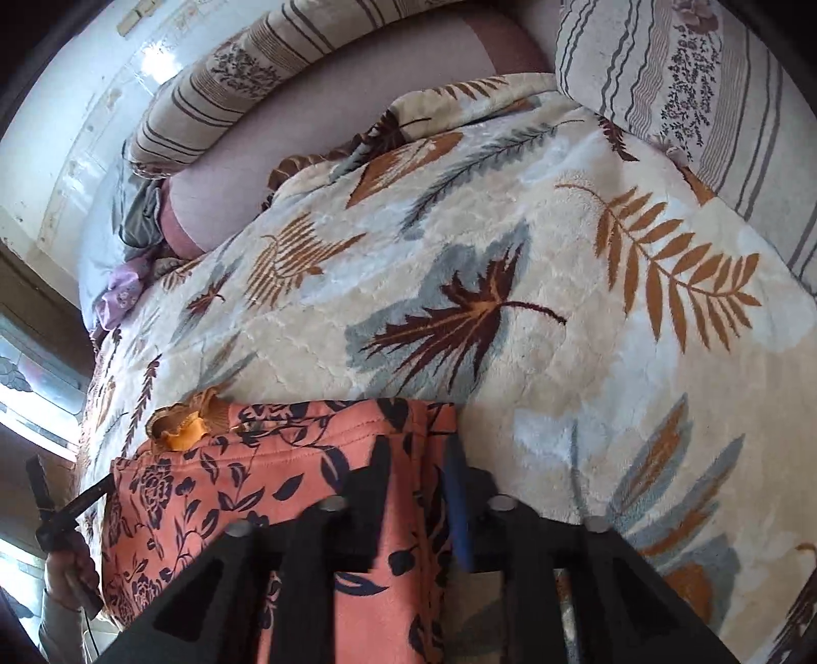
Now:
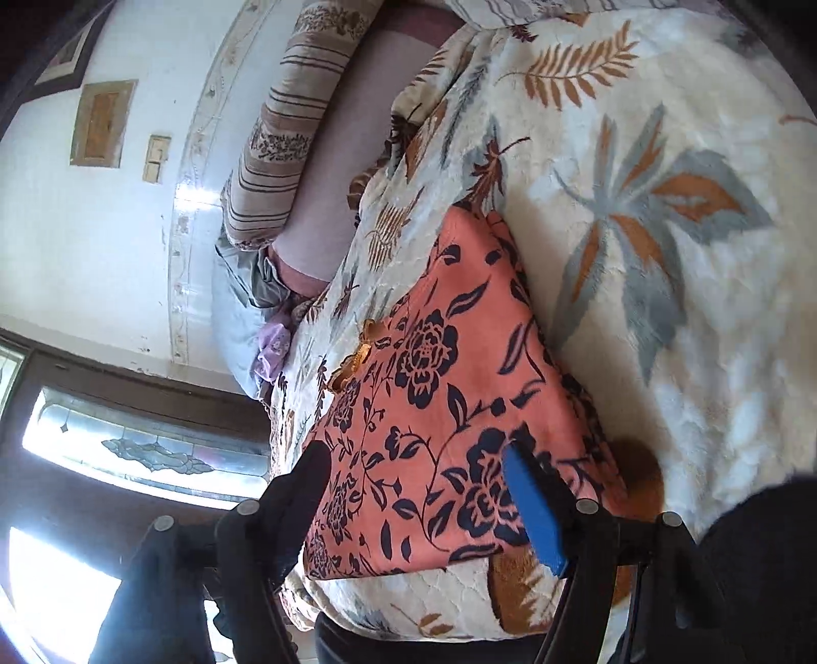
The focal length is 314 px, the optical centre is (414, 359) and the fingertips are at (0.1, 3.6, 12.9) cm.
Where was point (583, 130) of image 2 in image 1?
[643, 385]
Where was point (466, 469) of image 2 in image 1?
out of view
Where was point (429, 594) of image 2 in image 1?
out of view
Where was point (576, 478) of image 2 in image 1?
out of view
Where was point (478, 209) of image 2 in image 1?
[423, 366]
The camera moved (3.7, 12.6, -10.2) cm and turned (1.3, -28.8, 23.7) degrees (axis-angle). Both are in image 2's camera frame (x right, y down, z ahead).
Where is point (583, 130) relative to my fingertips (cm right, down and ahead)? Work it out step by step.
In image 1: (643, 385)
Lens distortion: noticeable, but triangulation still works here
Corrected for the turn = (643, 385) rotated by (-1.3, 28.8, -23.7) degrees = (1056, 188)
Parallax in x = 1056 − 583 = 473 px
Pixels from centre = 1056 − 414 = 642 px
Depth = (focal length × move right − pixels from centre × move ahead) ÷ parallax = (314 × 3.7 − 642 × (-10.2)) ÷ 473 = (1161.8 − (-6548.4)) ÷ 473 = 7710.2 ÷ 473 = 16.3 cm
Right of the camera ≈ 12.7 cm
Down from the camera ≈ -17.3 cm
Offset = (right, down, depth) − fingertips = (12.7, -17.3, 16.3) − (0.1, 3.6, 12.9) = (12.6, -20.9, 3.4) cm
Between the fingers? no
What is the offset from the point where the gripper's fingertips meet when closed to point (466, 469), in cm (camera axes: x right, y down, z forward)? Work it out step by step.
In image 1: out of view, so can't triangulate
Estimated depth ≈ 17.9 cm
Right of the camera ≈ 3.1 cm
Down from the camera ≈ 6.6 cm
Offset = (right, down, depth) − fingertips = (3.1, 6.6, 17.9) − (0.1, 3.6, 12.9) = (3.0, 3.0, 5.0) cm
Between the fingers? no
